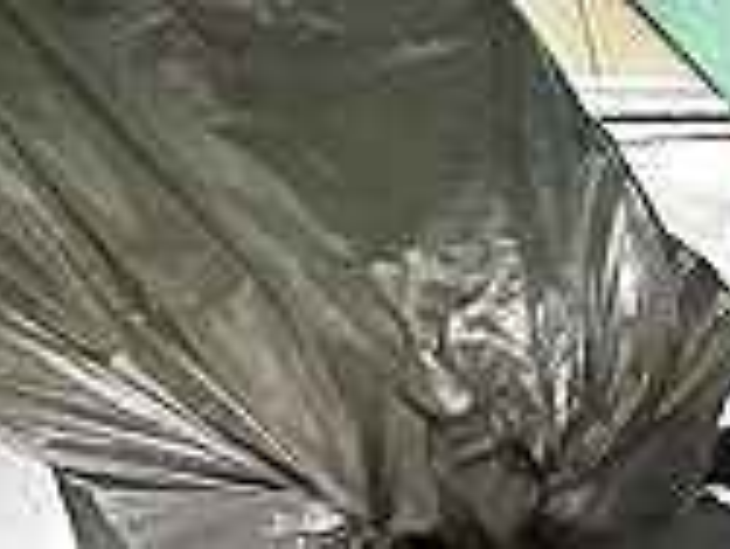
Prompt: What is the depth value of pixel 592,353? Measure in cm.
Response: Approx. 13.9 cm.

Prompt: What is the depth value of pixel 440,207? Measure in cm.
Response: Approx. 14.0 cm.

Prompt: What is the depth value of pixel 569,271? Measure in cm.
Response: Approx. 14.0 cm.

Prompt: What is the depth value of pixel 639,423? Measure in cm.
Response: Approx. 14.4 cm.

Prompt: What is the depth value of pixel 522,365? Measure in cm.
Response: Approx. 13.4 cm.

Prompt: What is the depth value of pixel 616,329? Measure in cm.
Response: Approx. 14.1 cm.

